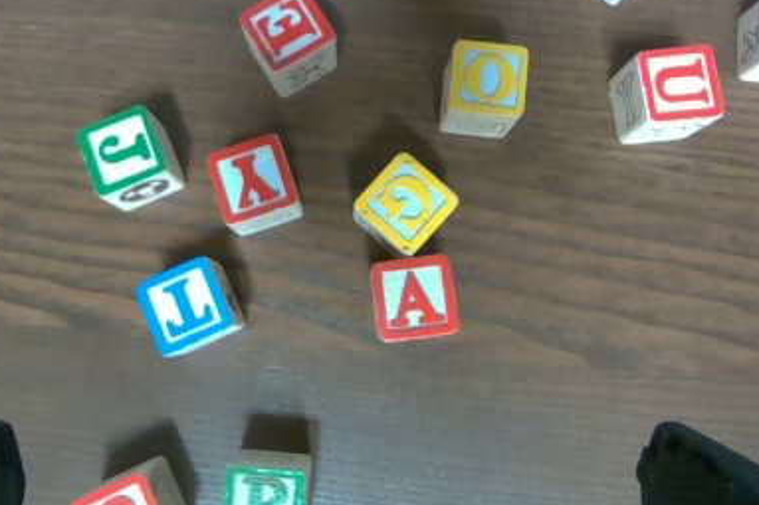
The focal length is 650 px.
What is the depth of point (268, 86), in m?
0.288
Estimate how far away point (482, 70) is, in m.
0.254
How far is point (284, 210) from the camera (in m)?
0.254
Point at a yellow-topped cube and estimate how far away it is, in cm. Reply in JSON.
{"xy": [407, 202], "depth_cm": 24.7}
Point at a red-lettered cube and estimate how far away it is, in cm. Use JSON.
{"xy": [252, 181], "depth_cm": 25.1}
